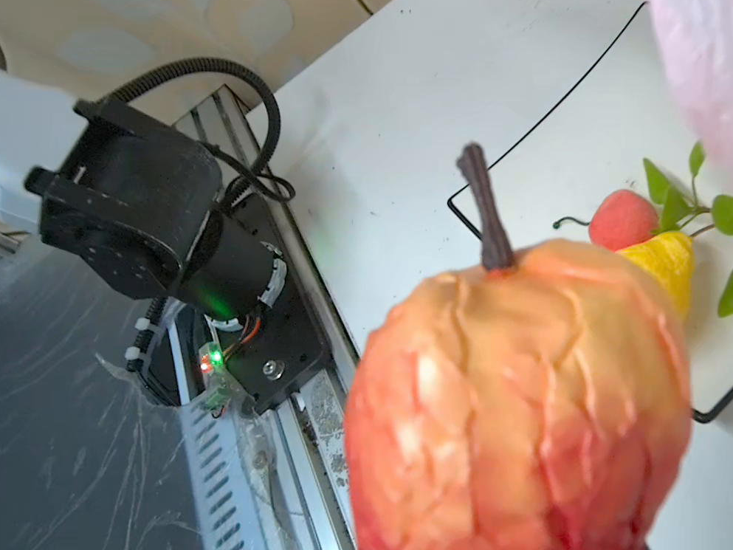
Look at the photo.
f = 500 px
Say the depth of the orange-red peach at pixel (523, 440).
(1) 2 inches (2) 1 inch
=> 1
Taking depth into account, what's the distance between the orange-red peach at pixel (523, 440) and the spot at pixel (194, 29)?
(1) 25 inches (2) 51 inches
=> 1
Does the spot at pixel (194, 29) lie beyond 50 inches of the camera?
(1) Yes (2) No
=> 2
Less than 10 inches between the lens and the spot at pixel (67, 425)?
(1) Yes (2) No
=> 2
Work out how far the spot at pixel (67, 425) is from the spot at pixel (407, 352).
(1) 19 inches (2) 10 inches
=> 1
